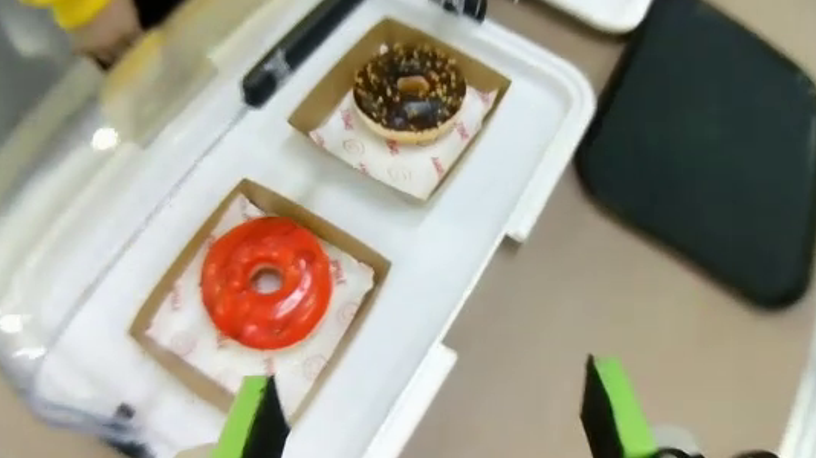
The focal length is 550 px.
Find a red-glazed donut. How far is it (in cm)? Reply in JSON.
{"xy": [275, 319], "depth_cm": 34.9}
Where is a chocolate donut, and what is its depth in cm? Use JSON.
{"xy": [408, 90], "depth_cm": 44.7}
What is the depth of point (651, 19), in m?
0.543
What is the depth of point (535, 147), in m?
0.457
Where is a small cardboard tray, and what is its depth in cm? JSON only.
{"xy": [269, 200], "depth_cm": 39.8}
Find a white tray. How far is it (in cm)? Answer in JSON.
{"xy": [414, 234], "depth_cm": 41.9}
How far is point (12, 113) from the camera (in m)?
1.631
